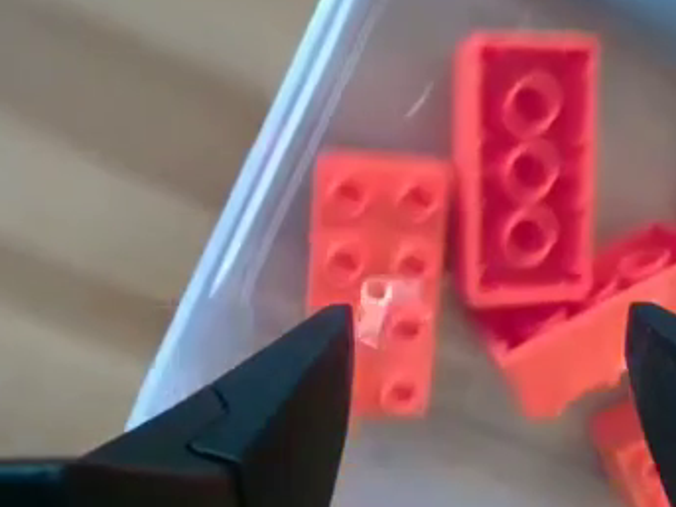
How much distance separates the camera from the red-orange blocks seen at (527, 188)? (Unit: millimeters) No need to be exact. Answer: 142
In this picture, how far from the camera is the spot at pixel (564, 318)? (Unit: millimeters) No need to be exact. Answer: 150
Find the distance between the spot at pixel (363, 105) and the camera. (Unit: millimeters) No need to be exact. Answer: 171
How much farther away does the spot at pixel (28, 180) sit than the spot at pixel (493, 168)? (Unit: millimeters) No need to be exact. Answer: 29
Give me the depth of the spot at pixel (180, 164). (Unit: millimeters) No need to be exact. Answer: 174
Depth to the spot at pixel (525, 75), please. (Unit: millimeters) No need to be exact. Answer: 140
